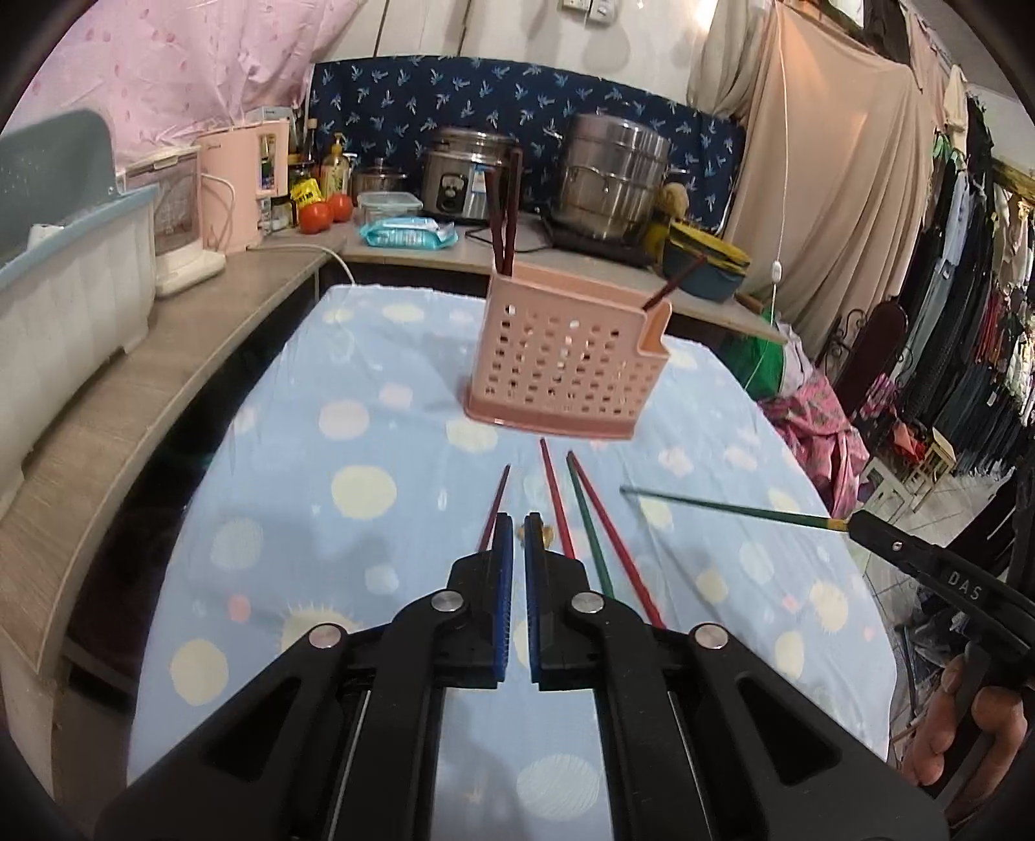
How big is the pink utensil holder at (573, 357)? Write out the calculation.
Physical size ≈ 15.9 cm
Edge pixels: (555, 434), (587, 278)
Apparent size = √((587 - 555)² + (434 - 278)²) = 159 px
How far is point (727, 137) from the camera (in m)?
0.950
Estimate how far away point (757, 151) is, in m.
0.887
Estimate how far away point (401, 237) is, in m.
0.709
